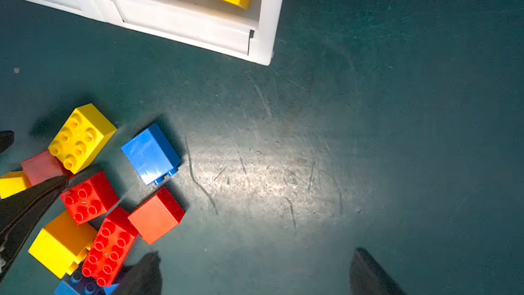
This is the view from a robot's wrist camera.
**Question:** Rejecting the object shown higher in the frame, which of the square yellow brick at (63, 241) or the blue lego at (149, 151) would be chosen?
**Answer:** The square yellow brick

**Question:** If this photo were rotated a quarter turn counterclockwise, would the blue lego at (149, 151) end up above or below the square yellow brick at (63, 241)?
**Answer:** Above

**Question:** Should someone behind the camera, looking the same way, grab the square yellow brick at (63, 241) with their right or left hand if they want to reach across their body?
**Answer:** Right

